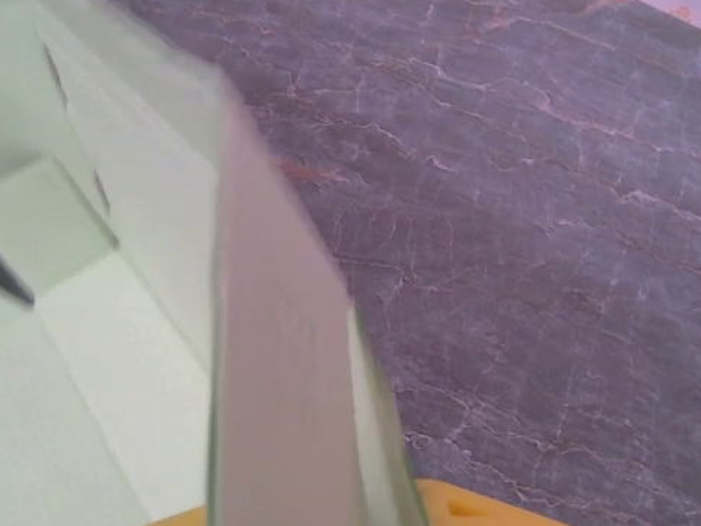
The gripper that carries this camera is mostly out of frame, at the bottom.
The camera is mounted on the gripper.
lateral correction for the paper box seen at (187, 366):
left
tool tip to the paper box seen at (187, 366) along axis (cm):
9.3
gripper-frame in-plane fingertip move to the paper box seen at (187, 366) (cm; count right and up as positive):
(-5.6, -3.4)
